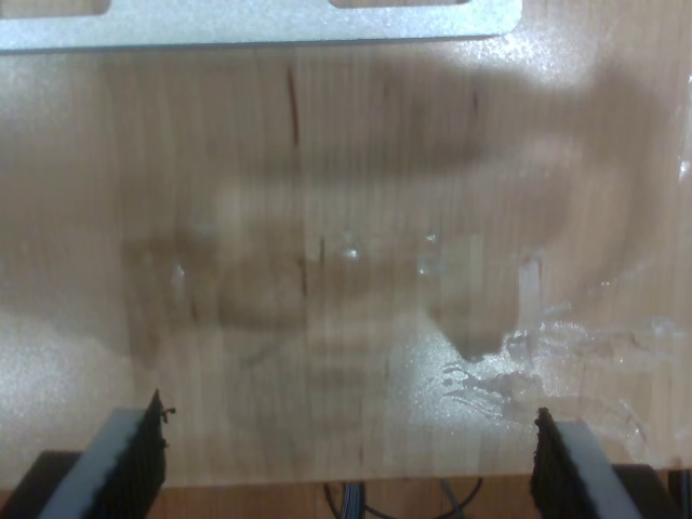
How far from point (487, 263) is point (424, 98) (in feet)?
0.14

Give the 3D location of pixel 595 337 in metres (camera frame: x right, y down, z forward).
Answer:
(0.060, 0.020, 0.165)

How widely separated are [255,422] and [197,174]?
0.07 metres

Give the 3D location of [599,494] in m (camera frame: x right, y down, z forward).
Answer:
(0.036, 0.035, 0.097)

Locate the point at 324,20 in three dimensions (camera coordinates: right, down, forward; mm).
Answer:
(-6, -49, 137)

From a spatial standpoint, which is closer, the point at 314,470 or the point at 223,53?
the point at 223,53

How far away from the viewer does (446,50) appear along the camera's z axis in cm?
14.4

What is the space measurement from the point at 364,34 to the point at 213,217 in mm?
54

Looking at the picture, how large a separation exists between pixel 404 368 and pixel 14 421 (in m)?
0.10

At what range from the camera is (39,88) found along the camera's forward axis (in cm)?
14.4

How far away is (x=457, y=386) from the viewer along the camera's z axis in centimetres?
16.8

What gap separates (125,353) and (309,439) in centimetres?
5.1

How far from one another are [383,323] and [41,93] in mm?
94

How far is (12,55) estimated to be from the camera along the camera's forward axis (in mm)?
142

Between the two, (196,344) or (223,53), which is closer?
(223,53)

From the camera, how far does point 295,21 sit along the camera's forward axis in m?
0.14

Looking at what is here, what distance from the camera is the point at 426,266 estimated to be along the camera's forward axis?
15.9 centimetres

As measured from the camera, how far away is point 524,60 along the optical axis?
145 mm

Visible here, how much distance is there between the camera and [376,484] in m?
0.18

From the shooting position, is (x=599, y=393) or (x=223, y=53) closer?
(x=223, y=53)

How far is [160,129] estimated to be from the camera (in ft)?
0.48
